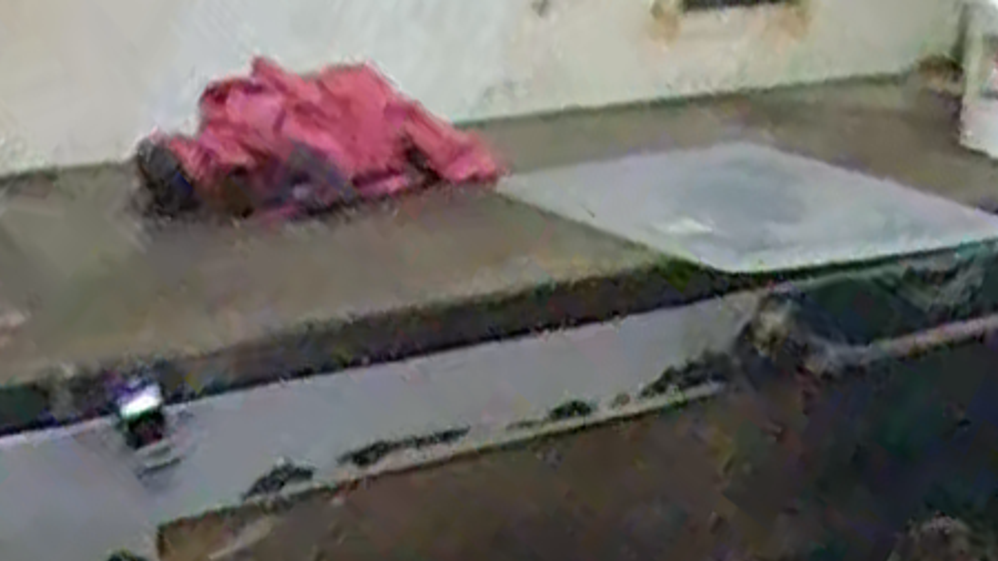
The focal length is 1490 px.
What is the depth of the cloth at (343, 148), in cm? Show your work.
Edges: (134, 160), (503, 162)
Physical span ≈ 30.8 cm
Apparent span = √((503 - 134)² + (162 - 160)²) = 369 px
Depth = focal length · physical span / apparent span = 1490 · 30.8 / 369 = 124.4 cm
